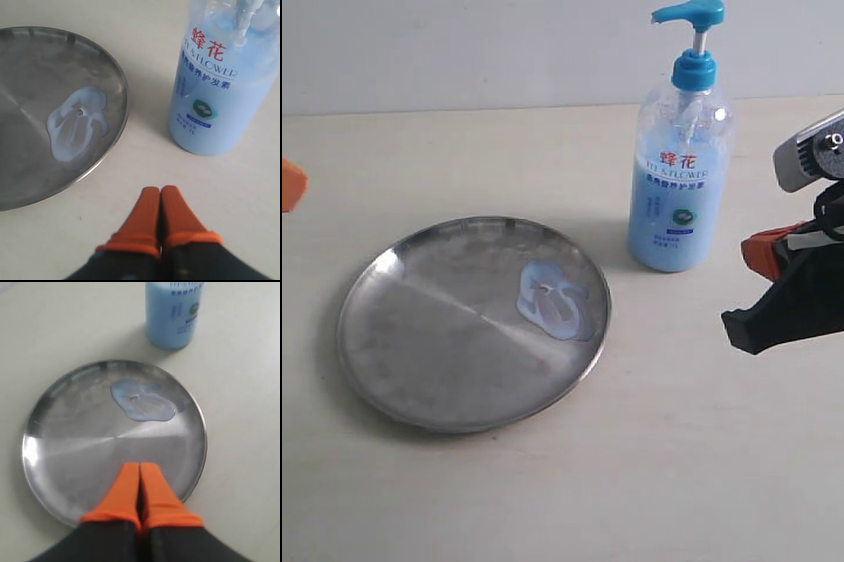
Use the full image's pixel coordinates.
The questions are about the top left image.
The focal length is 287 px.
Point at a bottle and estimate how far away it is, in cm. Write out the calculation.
Location: (227, 88)
Opposite edges: (178, 62), (272, 82)
Size in the image = sqrt((272 - 178)^2 + (82 - 62)^2) = 96 px
True size ≈ 8.3 cm
Distance = focal length * true size / size in the image = 287 * 8.3 / 96 = 24.8 cm
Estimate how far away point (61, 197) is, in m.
0.291
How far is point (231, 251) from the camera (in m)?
0.271
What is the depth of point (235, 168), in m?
0.322
